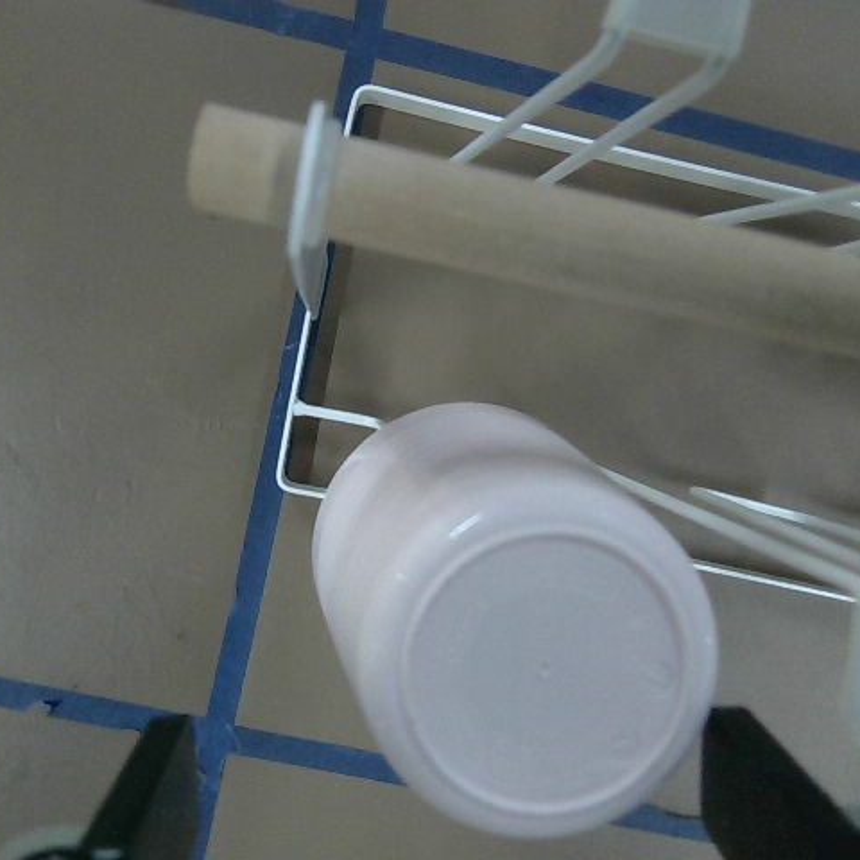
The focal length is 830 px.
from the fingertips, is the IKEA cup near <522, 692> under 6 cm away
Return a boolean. True
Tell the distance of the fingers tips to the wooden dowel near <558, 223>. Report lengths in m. About 0.101 m straight-line.
